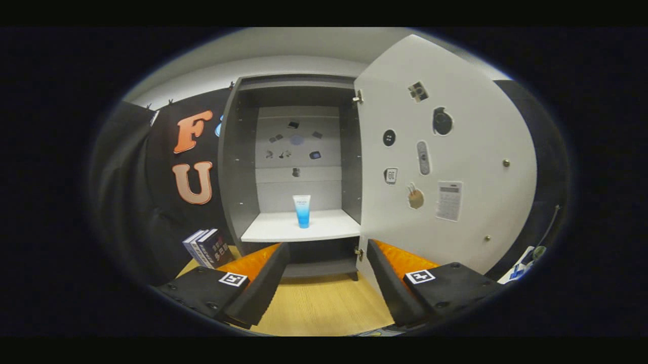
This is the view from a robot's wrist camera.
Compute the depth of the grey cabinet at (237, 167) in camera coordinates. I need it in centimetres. About 44.4 cm from the camera.
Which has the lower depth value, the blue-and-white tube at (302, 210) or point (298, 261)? The blue-and-white tube at (302, 210) is closest.
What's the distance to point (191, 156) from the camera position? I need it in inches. Point (191, 156) sits about 27.5 in away.
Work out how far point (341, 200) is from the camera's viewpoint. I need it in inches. Roughly 29.5 in from the viewpoint.
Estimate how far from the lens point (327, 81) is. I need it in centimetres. Estimated at 43.0 cm.
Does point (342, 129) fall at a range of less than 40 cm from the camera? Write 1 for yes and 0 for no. 0
